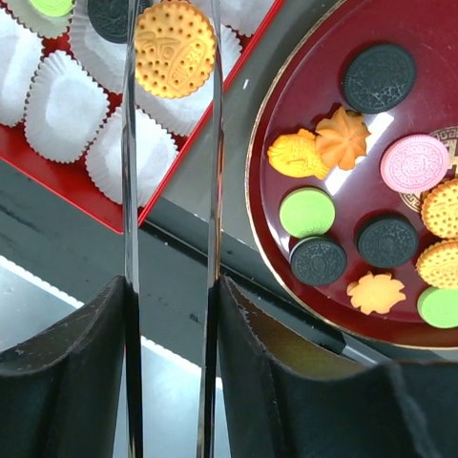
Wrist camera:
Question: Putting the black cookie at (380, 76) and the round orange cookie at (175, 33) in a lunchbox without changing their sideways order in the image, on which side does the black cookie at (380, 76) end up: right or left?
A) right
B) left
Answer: A

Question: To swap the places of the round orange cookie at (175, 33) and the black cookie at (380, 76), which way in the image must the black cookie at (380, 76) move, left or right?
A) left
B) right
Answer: A

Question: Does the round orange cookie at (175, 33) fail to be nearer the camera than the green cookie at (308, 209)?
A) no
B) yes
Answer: A

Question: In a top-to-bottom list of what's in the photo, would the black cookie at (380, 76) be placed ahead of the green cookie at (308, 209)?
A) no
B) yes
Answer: B

